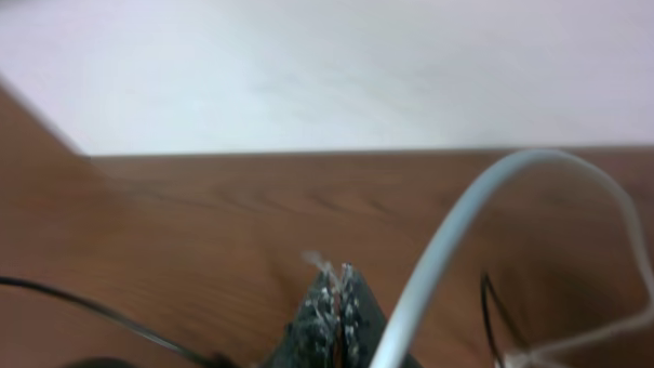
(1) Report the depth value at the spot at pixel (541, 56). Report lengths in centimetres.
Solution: ~40.6 centimetres.
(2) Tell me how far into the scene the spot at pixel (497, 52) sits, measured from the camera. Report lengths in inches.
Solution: ~16.4 inches.
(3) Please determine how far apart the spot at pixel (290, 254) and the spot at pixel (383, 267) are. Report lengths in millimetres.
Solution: ~143 millimetres.
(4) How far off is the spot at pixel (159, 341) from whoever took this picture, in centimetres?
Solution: ~49.1 centimetres.
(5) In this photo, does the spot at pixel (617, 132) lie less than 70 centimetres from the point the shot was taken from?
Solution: Yes.
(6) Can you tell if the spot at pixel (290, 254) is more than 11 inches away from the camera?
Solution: Yes.
